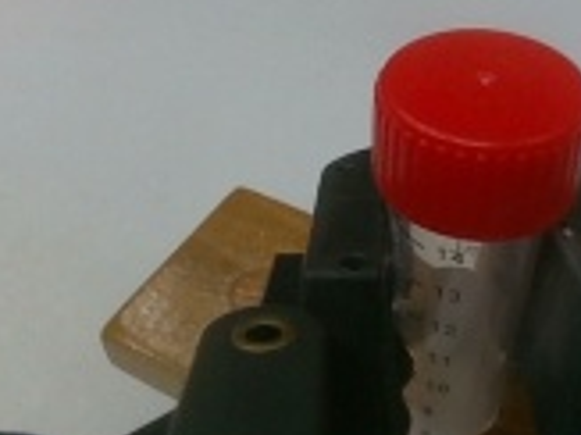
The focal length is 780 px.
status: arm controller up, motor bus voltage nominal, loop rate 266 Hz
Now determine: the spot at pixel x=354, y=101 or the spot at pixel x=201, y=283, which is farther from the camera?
the spot at pixel x=354, y=101
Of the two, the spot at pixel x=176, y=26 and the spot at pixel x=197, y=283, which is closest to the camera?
the spot at pixel x=197, y=283
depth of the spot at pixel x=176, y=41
12.4 inches
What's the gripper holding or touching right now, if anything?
a capped plastic tube
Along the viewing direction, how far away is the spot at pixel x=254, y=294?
4.6 inches
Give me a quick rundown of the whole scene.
A clear plastic tube with a red screw cap and printed volume marks stands upright on the right, next to dark gripper parts. A tan wooden piece is partly hidden behind the gripper, and the background is a plain pale grey surface.
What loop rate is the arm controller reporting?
The arm controller is reporting a loop rate of 266 Hz.
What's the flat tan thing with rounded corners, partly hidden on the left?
a piece of wood
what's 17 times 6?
102
